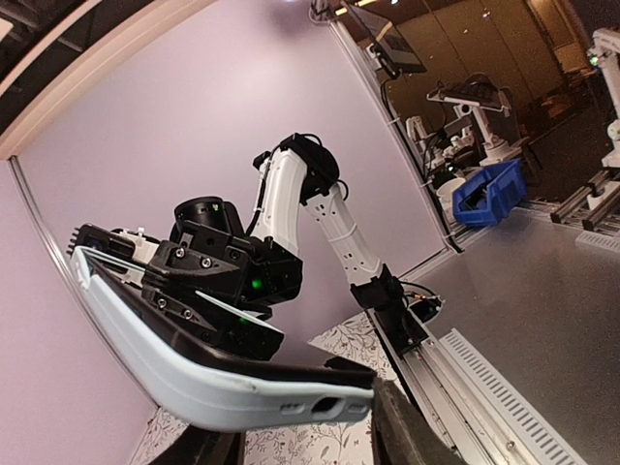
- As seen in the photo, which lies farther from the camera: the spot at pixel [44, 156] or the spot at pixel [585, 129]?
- The spot at pixel [585, 129]
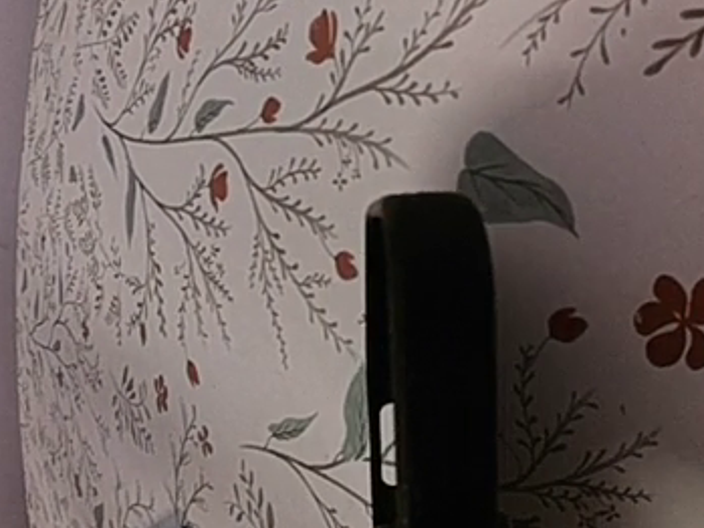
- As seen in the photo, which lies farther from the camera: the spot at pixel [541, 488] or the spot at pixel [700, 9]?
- The spot at pixel [541, 488]
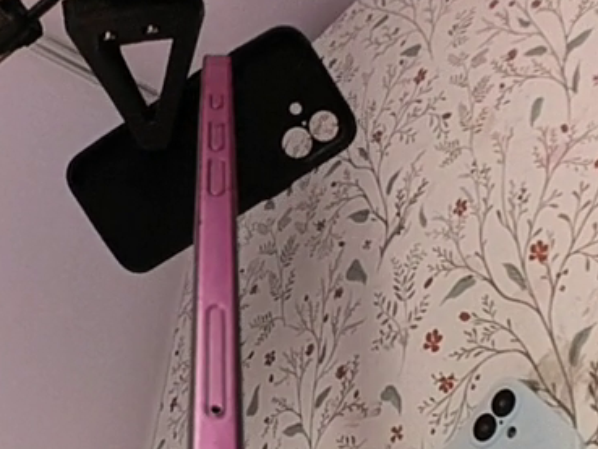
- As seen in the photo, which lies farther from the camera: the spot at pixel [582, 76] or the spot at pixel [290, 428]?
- The spot at pixel [290, 428]
